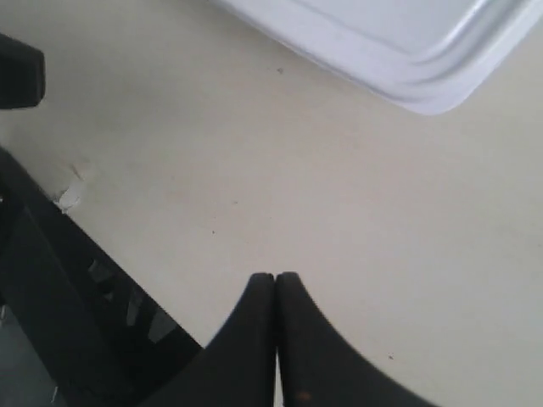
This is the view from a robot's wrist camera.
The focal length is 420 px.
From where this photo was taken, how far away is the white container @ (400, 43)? 6.3 in.
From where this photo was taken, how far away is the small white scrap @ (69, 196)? 15.2 in.
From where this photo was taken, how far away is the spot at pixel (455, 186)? 7.8 in.
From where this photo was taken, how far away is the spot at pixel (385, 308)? 8.7 in.
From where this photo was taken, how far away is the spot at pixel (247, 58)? 10.7 in.
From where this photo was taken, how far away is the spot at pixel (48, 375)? 18.0 in.
